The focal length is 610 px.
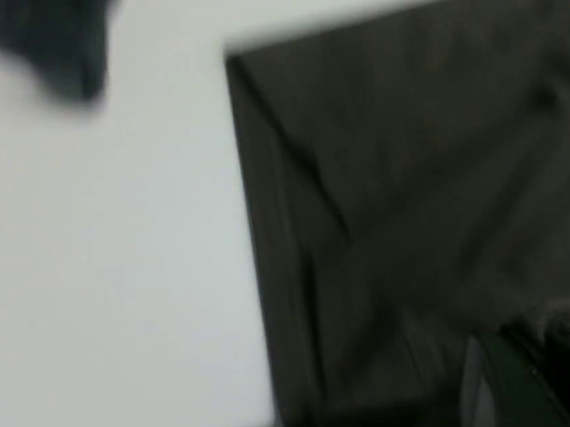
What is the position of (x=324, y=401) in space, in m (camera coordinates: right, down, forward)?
(0.018, 0.087, 0.281)

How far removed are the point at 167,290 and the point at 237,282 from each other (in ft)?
0.107

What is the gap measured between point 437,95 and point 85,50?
181 millimetres

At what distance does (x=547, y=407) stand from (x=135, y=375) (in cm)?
20.7

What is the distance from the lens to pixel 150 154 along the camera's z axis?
11.36 inches

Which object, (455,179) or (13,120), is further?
(455,179)

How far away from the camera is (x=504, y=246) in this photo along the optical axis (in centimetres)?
32.1

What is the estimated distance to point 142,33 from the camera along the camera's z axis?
301mm

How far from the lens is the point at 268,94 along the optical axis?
12.21 inches

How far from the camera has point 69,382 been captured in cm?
25.8

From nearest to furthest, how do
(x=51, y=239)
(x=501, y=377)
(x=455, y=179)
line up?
(x=501, y=377) < (x=51, y=239) < (x=455, y=179)

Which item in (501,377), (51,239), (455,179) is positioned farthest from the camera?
(455,179)

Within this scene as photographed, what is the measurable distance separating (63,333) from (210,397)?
6.9 cm

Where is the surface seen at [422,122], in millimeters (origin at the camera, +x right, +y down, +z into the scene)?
(73, -49, 324)

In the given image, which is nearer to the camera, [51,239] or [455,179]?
[51,239]

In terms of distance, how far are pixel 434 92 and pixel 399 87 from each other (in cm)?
2.0

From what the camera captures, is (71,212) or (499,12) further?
(499,12)

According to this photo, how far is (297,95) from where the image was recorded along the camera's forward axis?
1.028 feet

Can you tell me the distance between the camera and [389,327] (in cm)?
29.6

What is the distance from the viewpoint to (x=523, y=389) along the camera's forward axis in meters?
0.093

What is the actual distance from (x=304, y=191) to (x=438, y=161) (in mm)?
76

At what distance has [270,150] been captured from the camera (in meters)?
0.303

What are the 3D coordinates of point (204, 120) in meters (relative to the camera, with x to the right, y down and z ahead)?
(-0.040, -0.046, 0.299)
